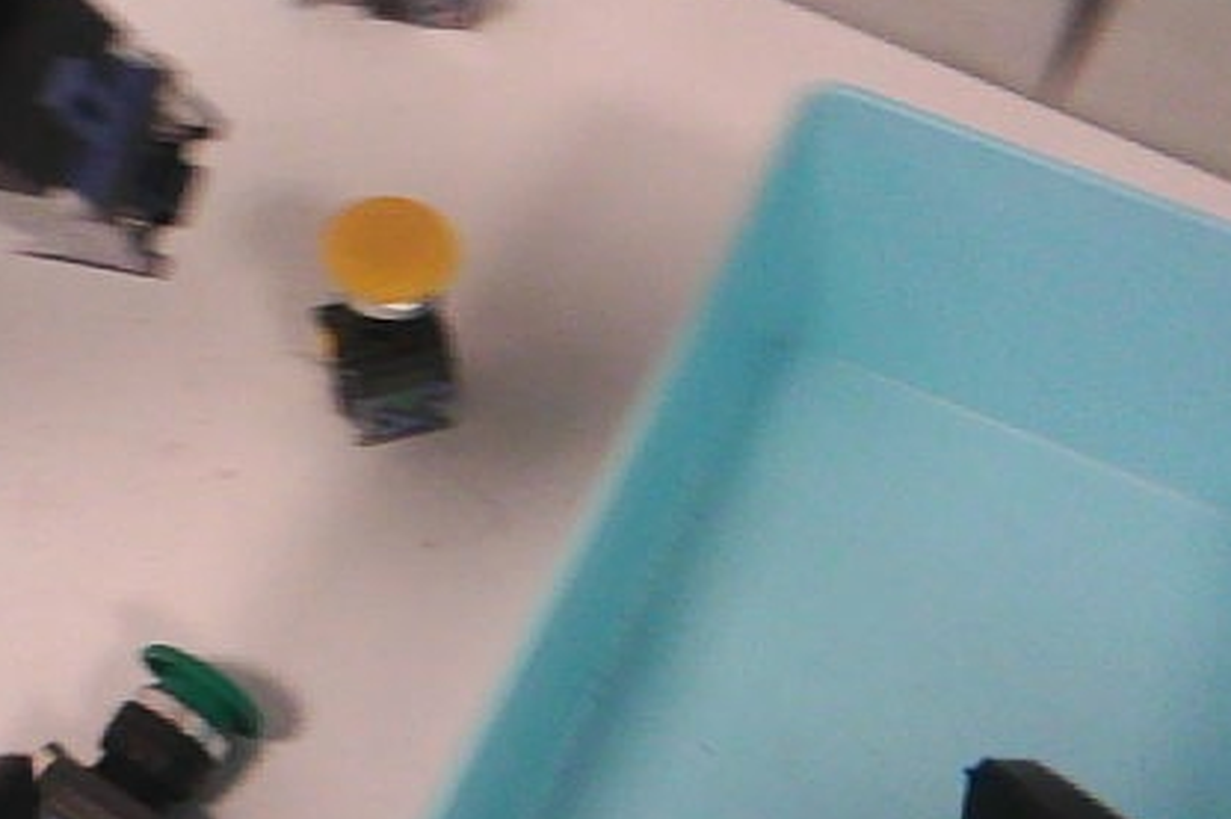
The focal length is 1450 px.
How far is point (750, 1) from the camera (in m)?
0.58
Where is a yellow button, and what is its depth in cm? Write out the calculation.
Location: (392, 249)
Endpoints: (324, 249), (457, 249)
Size in pixels = 457 - 324 = 133 px
Actual size: about 3.7 cm
Depth = focal length * actual size / size in pixels = 1450 * 3.7 / 133 = 40.3 cm
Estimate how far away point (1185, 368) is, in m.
0.42
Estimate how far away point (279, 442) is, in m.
0.46
